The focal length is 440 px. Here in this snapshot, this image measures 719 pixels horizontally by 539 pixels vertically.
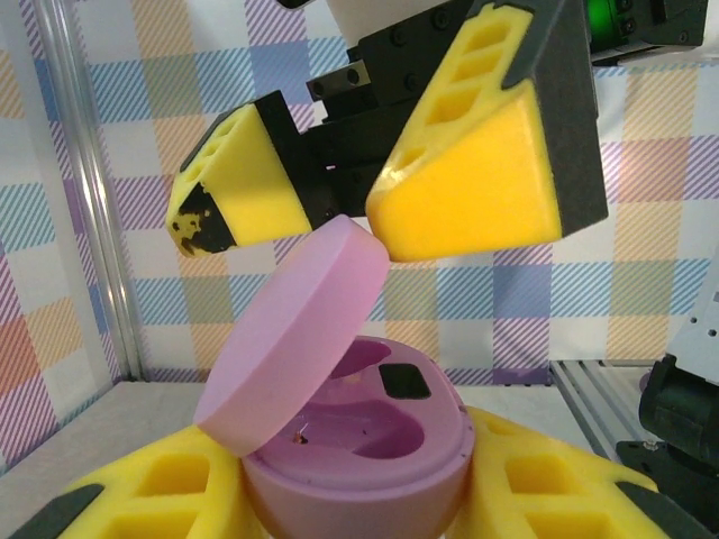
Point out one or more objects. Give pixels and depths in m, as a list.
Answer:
- lilac oval plastic charging case [360,449]: 0.072 m
- small dark square [402,382]: 0.085 m

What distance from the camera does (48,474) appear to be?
0.535m

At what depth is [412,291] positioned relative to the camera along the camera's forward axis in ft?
2.358

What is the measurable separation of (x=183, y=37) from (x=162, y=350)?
533 millimetres

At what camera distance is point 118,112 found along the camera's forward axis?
2.309 ft

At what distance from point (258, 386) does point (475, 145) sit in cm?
5.5

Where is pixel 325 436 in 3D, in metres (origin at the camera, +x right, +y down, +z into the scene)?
(-0.005, 0.028, 0.073)

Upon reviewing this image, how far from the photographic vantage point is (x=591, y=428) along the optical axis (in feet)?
1.780

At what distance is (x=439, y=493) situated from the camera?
62 millimetres

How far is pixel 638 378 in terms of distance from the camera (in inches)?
25.25

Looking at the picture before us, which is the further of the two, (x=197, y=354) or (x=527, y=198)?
(x=197, y=354)

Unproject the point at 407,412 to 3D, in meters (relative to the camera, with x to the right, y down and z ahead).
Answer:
(0.009, 0.024, 0.075)

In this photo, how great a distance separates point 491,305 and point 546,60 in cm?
66.2

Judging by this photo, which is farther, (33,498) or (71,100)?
(71,100)

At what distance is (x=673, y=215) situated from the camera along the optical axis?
0.636 m

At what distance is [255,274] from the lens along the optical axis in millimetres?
750

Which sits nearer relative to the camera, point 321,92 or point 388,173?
point 388,173

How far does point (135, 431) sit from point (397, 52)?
0.636 meters
